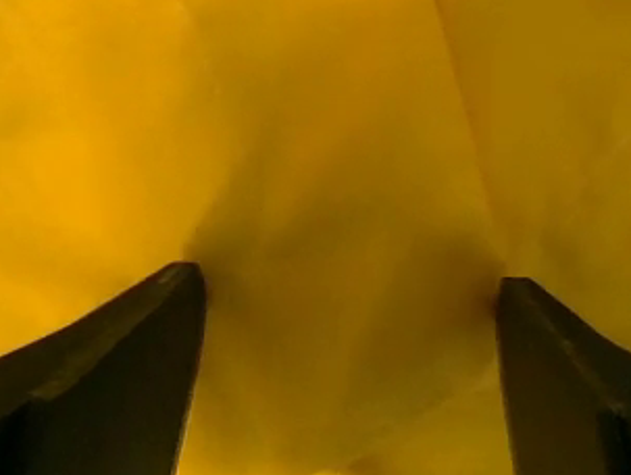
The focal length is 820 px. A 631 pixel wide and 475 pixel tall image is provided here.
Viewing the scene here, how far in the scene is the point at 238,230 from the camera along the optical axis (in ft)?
0.48

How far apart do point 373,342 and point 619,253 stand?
0.05 m

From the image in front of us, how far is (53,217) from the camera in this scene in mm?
146

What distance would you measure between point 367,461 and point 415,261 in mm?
45

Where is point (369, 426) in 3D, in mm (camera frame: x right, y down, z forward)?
(11, 37, 162)

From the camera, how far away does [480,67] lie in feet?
0.44

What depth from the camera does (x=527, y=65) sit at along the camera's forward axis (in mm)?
134

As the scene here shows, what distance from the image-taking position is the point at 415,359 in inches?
6.15

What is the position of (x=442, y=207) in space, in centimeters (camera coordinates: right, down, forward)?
(2.3, -0.5, 14.4)

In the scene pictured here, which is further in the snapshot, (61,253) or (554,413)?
(61,253)

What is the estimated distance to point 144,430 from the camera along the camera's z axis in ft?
0.40

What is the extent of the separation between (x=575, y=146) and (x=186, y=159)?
6.8 cm

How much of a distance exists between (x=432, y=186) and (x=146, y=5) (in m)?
0.06

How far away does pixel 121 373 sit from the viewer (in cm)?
11.1

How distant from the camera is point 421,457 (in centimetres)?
16.6

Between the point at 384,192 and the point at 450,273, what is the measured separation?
2.0 cm

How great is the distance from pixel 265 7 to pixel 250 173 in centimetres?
2.9

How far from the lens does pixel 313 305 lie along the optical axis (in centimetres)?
15.2

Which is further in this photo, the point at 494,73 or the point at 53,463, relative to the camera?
the point at 494,73

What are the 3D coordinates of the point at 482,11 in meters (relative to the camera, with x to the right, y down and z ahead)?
(0.027, -0.037, 0.130)
